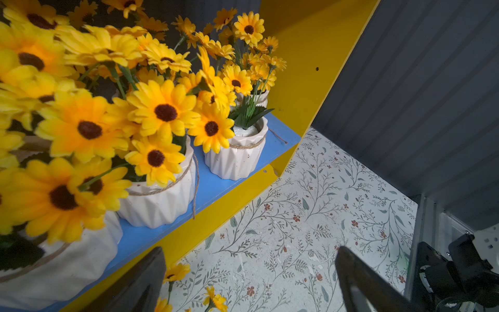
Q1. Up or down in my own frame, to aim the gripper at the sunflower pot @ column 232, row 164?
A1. Go down.

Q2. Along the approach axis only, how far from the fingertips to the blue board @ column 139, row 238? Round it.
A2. The blue board @ column 139, row 238 is 7cm ahead.

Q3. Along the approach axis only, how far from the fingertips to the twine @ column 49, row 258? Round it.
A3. The twine @ column 49, row 258 is 1cm ahead.

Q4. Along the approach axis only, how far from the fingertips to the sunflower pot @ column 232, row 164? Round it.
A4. The sunflower pot @ column 232, row 164 is 15cm ahead.

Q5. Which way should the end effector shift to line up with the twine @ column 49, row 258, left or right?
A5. I'm going with left.

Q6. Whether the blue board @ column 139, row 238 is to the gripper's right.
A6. No

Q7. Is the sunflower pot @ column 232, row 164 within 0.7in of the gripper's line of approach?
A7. No

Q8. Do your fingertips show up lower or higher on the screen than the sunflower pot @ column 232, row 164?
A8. In the photo, the fingertips appear lower than the sunflower pot @ column 232, row 164.

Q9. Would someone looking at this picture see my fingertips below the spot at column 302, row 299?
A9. No.

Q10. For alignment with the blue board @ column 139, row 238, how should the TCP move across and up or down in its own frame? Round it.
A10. Go 12cm left and 7cm down.

